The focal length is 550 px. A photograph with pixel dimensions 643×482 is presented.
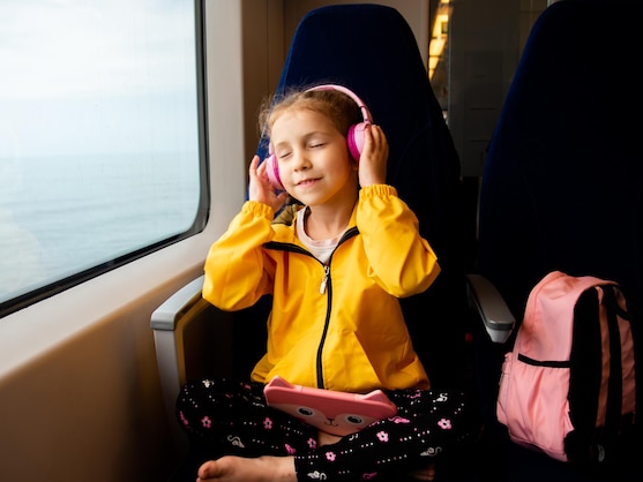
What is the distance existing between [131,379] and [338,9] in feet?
3.46

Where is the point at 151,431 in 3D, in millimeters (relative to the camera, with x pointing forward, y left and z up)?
(1329, 412, -464)

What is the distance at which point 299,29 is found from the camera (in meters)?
1.47

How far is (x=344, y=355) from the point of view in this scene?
3.87ft

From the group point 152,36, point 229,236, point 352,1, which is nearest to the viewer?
point 229,236

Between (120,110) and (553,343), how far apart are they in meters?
1.27

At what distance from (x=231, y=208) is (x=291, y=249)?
2.30ft

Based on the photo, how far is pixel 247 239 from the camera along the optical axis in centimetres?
129

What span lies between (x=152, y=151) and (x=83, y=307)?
75cm

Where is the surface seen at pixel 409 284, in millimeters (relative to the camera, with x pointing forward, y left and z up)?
(1124, -179, -89)

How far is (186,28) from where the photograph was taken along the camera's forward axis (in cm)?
187

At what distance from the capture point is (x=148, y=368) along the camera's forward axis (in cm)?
132

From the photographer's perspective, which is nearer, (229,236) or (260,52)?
(229,236)

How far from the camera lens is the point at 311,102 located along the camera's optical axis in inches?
50.2

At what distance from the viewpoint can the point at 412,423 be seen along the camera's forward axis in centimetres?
105

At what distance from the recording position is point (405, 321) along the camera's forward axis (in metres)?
1.47

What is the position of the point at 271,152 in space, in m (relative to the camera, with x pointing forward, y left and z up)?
(1.34, 0.12, 0.22)

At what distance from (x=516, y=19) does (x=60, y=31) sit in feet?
5.64

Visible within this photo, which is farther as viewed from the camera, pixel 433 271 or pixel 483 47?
pixel 483 47

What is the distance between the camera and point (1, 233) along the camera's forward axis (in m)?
1.14

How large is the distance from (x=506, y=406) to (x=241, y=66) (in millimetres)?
1329

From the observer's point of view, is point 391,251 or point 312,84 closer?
point 391,251

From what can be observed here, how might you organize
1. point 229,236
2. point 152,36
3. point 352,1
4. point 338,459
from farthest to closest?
1. point 352,1
2. point 152,36
3. point 229,236
4. point 338,459
